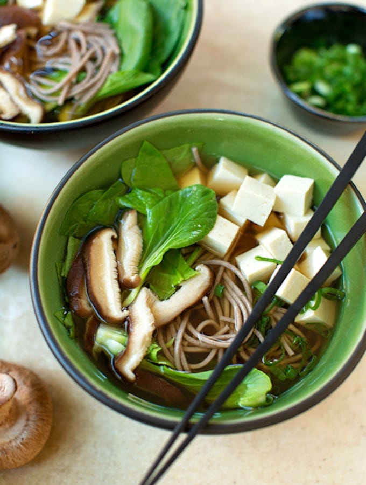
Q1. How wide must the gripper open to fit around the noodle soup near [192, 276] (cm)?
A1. roughly 15.1 centimeters

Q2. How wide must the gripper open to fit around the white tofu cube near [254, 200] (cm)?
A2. roughly 2.3 centimeters

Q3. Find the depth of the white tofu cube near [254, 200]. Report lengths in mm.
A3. 411 millimeters, roughly.

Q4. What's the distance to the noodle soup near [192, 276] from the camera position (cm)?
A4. It's roughly 41.1 centimeters from the lens.

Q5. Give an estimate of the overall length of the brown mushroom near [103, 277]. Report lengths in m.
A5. 0.048 meters.

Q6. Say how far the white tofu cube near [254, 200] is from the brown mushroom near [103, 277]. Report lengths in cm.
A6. Somewhere around 8.9 centimeters.

